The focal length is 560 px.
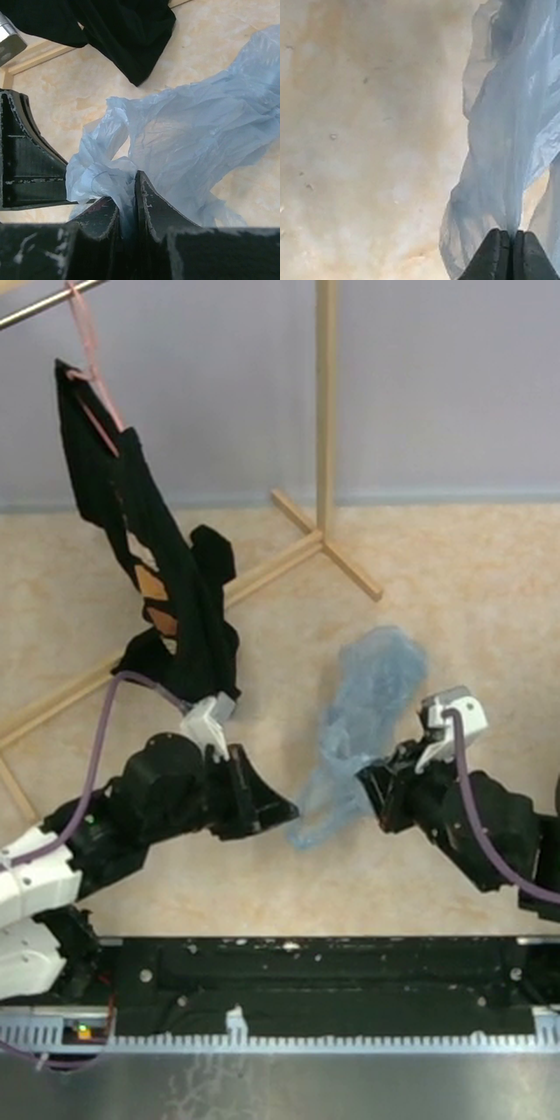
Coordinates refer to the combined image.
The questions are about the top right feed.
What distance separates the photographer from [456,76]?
11.03 inches

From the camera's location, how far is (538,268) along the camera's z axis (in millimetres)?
110

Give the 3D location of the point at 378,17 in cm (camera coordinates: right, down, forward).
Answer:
(-1.7, -5.2, 25.1)

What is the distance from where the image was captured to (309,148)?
0.769 ft

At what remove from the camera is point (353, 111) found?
9.68 inches

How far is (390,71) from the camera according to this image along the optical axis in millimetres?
256

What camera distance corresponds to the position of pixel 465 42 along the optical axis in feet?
0.932

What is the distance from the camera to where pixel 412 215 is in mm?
267

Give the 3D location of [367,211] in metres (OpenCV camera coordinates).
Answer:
(-0.022, 0.032, 0.252)

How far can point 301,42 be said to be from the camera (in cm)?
23.0

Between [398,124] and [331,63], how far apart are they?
0.042 meters

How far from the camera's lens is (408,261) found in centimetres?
26.7

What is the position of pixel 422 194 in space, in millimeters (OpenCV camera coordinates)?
(2, 26, 270)
